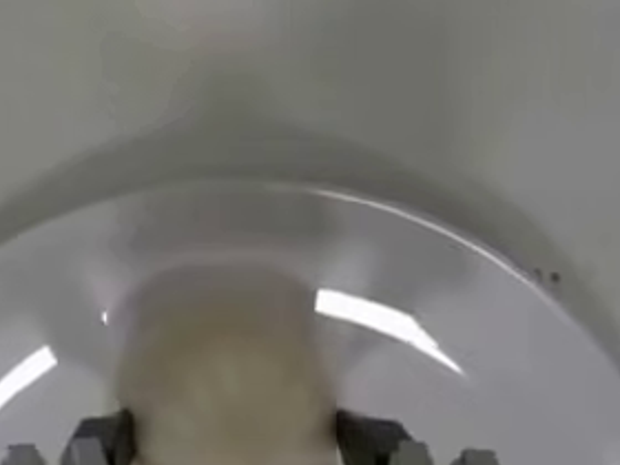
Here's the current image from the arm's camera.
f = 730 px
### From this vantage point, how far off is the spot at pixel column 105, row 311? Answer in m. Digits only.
0.221

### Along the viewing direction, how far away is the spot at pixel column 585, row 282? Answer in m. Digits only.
0.282

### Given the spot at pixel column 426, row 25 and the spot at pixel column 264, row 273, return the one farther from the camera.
spot at pixel column 426, row 25

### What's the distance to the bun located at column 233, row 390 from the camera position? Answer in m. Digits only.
0.238

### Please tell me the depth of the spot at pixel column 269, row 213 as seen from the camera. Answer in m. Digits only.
0.228

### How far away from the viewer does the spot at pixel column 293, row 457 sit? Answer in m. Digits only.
0.238

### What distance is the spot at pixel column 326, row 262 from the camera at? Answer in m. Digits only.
0.236

